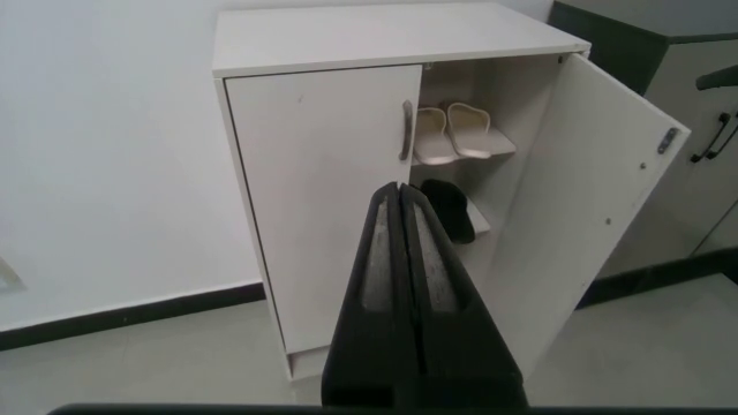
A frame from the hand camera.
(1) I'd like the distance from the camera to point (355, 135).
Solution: around 18.7 inches
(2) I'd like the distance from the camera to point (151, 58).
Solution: around 23.3 inches
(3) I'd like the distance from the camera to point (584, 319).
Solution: around 40.2 inches
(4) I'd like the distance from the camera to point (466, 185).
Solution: around 33.9 inches
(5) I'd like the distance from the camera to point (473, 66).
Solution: around 29.6 inches
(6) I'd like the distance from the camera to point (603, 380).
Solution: around 35.9 inches
